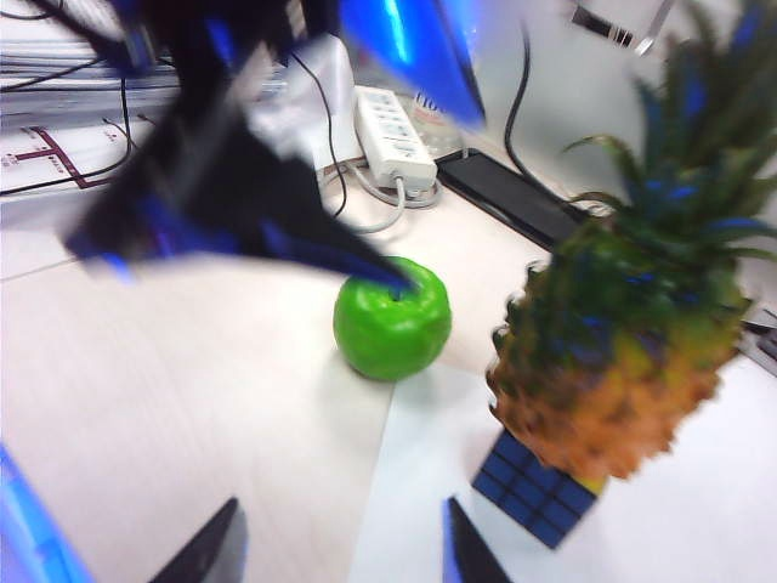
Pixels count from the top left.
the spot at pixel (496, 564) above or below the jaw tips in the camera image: below
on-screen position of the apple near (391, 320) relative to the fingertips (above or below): above
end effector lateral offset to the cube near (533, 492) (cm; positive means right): 8.1
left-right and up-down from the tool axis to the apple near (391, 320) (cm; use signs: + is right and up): 0.2, -10.8
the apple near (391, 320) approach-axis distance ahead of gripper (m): 0.212
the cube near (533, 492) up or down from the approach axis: down
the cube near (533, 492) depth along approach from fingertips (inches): 5.4
